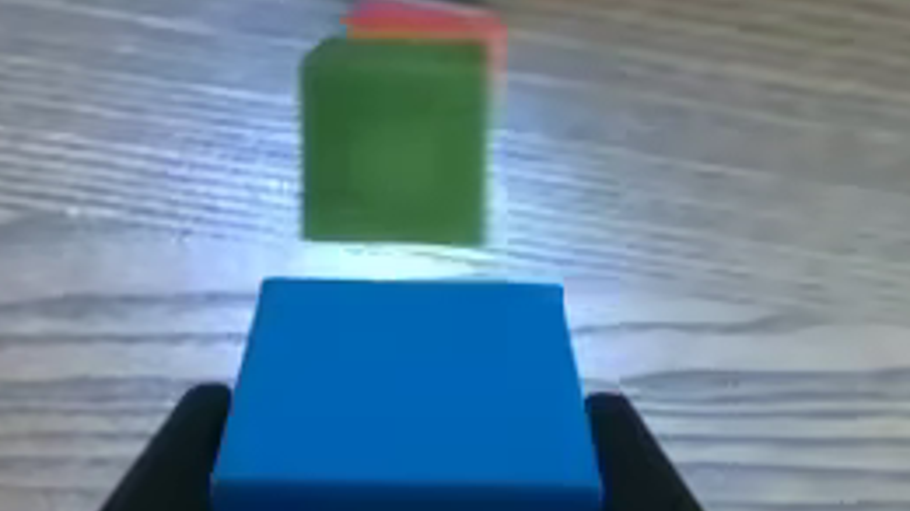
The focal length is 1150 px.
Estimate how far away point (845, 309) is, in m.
0.263
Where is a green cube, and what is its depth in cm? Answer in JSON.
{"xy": [390, 89], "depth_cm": 18.2}
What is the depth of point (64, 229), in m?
0.271
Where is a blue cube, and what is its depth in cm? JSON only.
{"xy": [407, 498], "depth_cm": 7.2}
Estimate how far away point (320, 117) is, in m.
0.183
